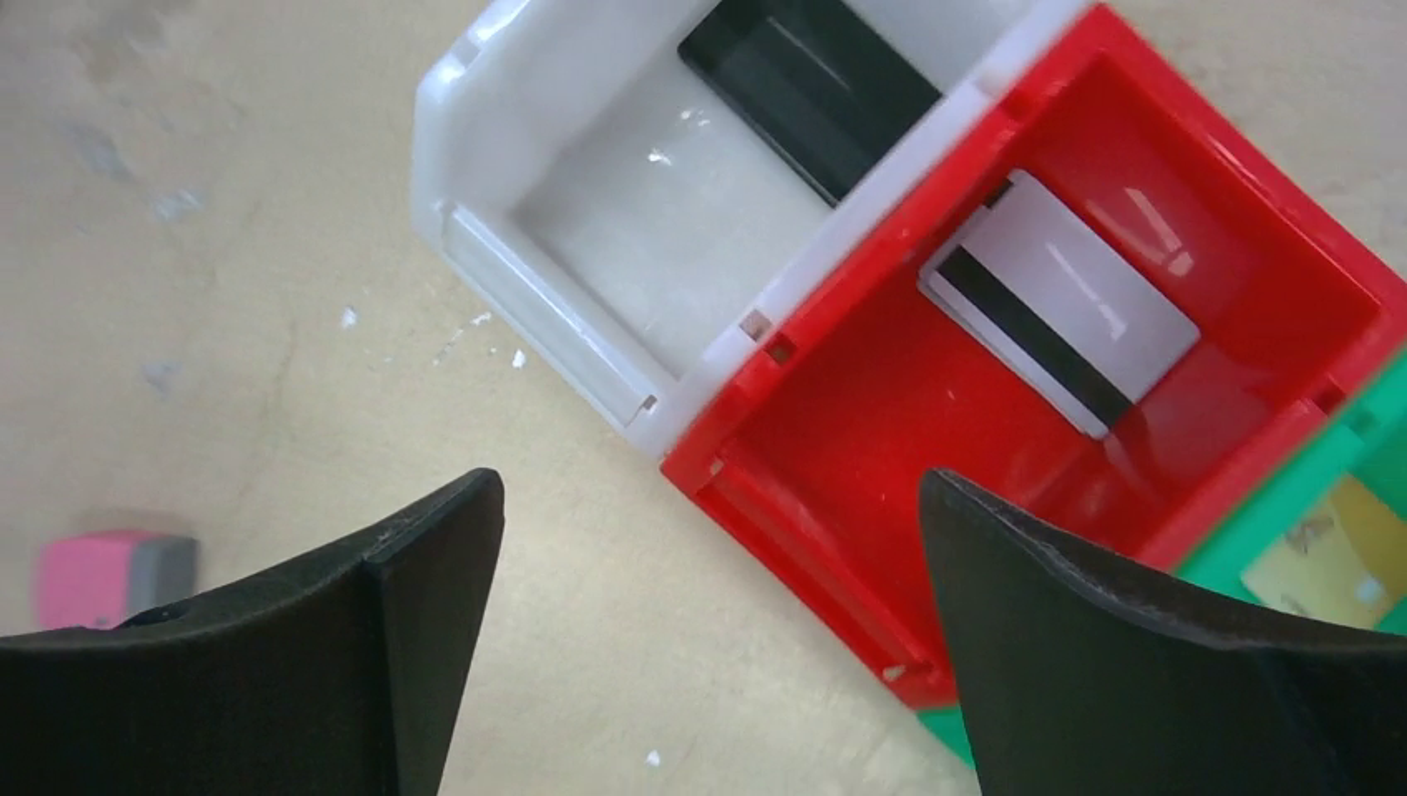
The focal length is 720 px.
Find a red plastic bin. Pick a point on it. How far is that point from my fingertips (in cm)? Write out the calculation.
Where the fingertips would meet: at (709, 483), depth ≈ 15.0 cm
Red plastic bin: at (871, 398), depth ≈ 27.0 cm
Ahead = object depth - fingertip depth = 27.0 - 15.0 = 12.0 cm
Right of the fingertips ≈ 5.9 cm
Down from the fingertips ≈ -1.9 cm
Straight-line distance = sqrt(ahead^2 + right^2 + down^2) = sqrt(12.0^2 + 5.9^2 + (-1.9)^2) = 13.5 cm
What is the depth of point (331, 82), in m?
0.28
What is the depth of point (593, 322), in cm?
23.8
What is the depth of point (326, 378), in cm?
28.6
